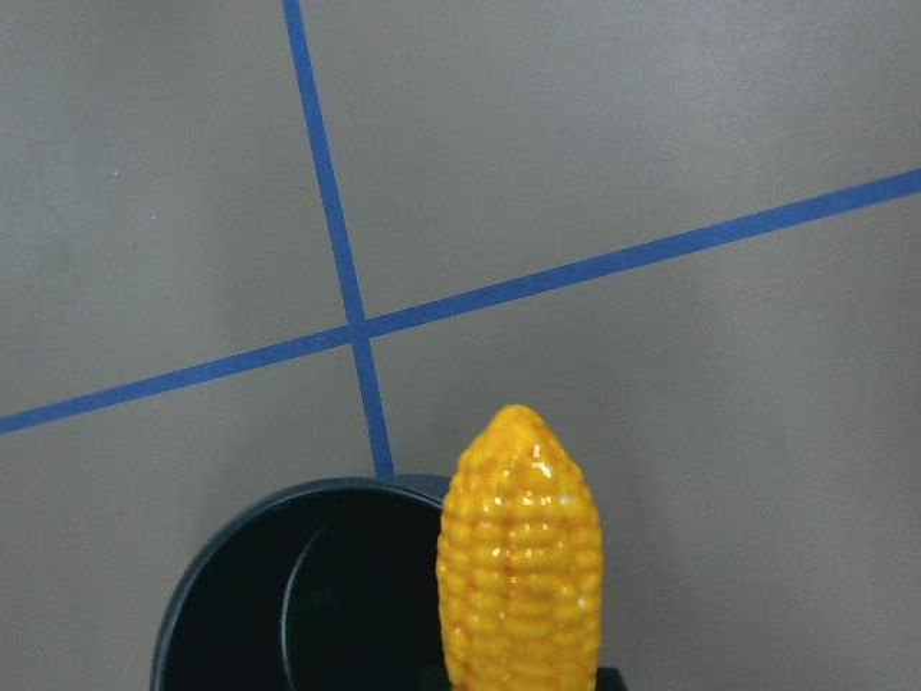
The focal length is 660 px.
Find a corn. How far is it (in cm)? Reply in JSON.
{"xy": [521, 563], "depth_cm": 13.6}
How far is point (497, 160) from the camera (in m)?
0.338
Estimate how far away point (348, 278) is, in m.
0.353
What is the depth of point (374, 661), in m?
0.329
